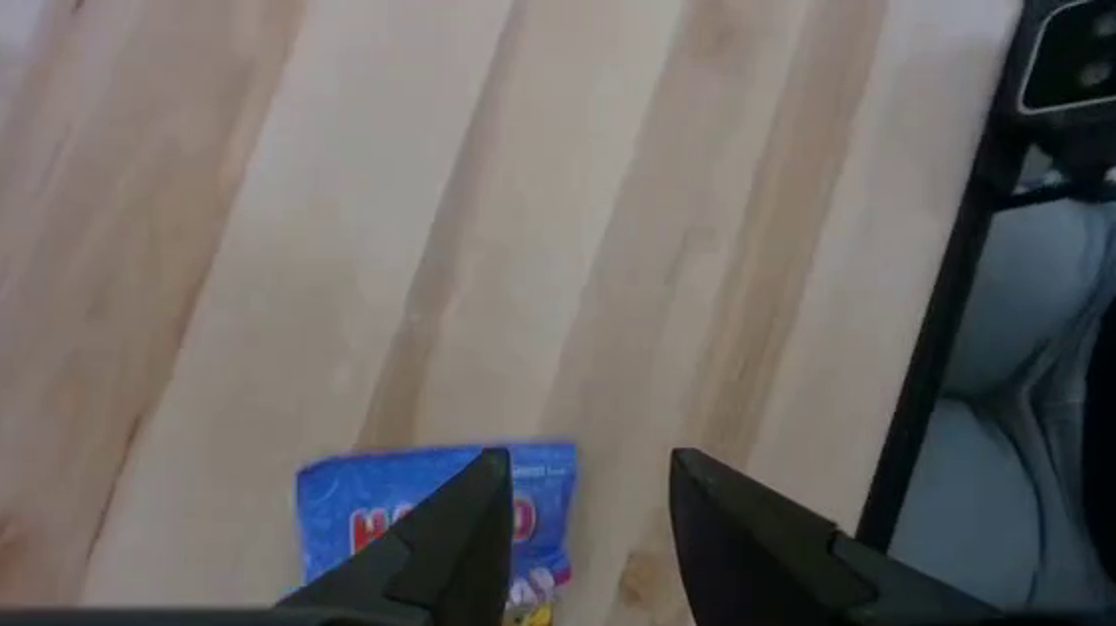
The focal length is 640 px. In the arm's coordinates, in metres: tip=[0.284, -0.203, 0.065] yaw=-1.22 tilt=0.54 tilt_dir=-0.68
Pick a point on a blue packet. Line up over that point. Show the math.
Blue packet: at (363, 488)
Spot straight below the gripper: (459, 417)
Gap right in the image ~ -0.025 m
Gap up in the image ~ -0.015 m
Image right, in the arm's axes = (cos(yaw), sin(yaw)) = (cos(-1.22), sin(-1.22)) = (0.344, -0.939)
Image up, in the arm's axes = (-sin(yaw), cos(yaw)) = (0.939, 0.344)
Move = gap right * image right + gap up * image up = -0.025 * (0.344, -0.939) + (-0.015) * (0.939, 0.344) = (-0.023, 0.018) m
New position = tip + move = (0.284, -0.203) + (-0.023, 0.018) = (0.261, -0.185) m
Distance to move = sqrt((-0.023)**2 + 0.018**2) = 0.029 m
Lined up before the move (within 0.02 m)? 0.029 >= 0.02, so no
